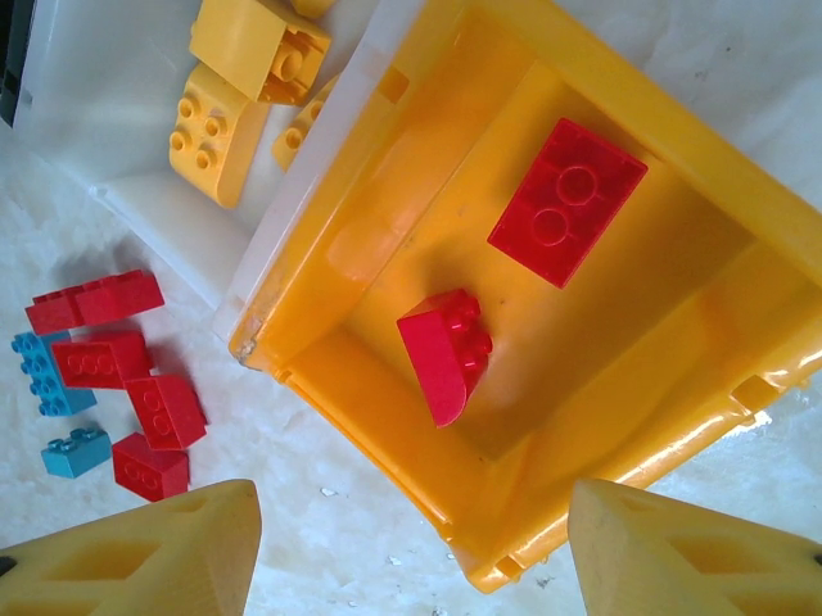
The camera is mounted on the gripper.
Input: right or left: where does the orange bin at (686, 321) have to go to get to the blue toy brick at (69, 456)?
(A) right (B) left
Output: (B) left
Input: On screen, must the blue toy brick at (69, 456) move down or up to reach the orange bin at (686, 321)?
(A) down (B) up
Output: (B) up
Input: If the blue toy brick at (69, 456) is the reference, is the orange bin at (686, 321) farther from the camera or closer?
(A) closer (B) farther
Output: (A) closer
